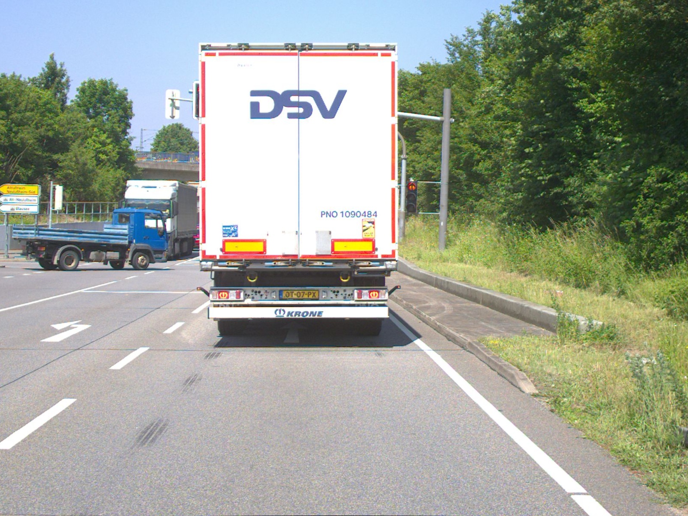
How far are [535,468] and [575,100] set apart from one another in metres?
29.7

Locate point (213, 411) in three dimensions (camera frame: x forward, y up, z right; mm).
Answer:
(12251, -1271, -1080)

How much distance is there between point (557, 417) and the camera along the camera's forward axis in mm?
12070

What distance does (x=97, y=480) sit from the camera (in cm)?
895

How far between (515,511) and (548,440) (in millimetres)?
2704

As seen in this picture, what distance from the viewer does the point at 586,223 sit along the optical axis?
122ft

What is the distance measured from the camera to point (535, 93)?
46.4 metres

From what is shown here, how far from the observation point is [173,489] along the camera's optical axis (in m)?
8.68

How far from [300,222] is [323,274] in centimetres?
328

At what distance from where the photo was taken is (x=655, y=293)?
23.9 meters

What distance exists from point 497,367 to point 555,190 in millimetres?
21582

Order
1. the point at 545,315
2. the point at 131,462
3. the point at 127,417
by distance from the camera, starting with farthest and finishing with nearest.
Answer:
the point at 545,315
the point at 127,417
the point at 131,462

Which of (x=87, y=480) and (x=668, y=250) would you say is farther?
(x=668, y=250)

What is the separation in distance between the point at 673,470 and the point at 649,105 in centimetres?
2091

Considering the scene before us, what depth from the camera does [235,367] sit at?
53.7 ft

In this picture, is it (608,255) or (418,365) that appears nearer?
(418,365)

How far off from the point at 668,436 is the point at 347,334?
11770 millimetres

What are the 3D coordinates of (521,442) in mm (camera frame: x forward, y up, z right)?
(10647, -1322, 1282)

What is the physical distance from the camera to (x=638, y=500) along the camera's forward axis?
8.43 metres

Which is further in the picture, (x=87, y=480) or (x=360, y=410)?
(x=360, y=410)

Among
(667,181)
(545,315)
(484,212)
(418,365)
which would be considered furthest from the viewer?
(484,212)

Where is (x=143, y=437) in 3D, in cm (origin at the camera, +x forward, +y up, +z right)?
(1080, -131, -147)

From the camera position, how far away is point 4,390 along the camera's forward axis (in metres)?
13.8
